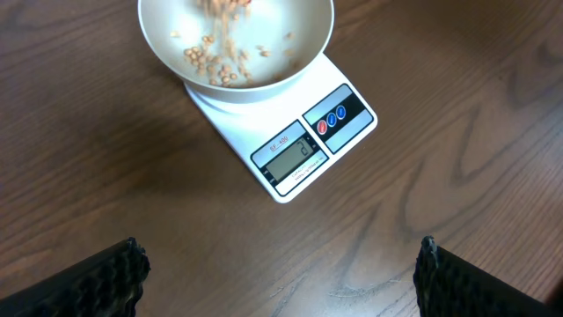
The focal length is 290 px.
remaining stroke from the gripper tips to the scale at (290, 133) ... 21.7cm
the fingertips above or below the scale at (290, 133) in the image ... below
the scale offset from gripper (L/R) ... right 0.8cm
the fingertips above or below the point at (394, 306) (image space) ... above
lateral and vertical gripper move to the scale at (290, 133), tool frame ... right 0.8cm; down 3.8cm
